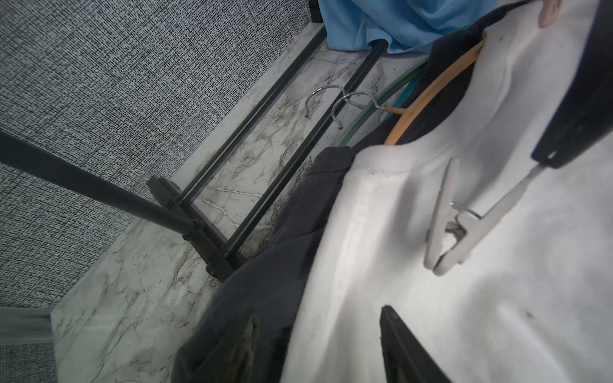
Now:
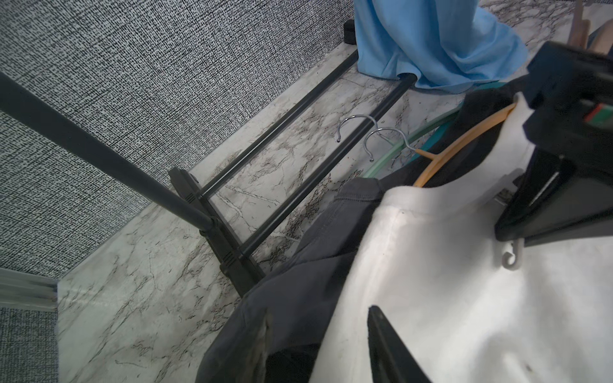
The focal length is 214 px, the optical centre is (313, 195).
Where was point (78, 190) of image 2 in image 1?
[56, 215]
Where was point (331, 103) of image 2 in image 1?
[305, 86]
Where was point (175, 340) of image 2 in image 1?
[172, 350]
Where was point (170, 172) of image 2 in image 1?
[148, 183]
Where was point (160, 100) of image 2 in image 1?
[126, 109]
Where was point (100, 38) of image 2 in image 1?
[47, 51]
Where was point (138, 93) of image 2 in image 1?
[101, 105]
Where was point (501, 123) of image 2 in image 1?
[472, 64]
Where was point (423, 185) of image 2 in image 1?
[395, 142]
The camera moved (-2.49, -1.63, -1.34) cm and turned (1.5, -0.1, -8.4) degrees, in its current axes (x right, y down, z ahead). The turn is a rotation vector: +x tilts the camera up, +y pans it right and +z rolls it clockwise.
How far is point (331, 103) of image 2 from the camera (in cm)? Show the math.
Match in image 1: (305, 86)
Lens distortion: small, but non-square pixels can throw off triangulation
Estimated depth ~ 46.5 cm
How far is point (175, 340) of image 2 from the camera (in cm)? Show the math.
Match in image 1: (172, 350)
Lens distortion: small, but non-square pixels can throw off triangulation
Estimated depth ~ 29.6 cm
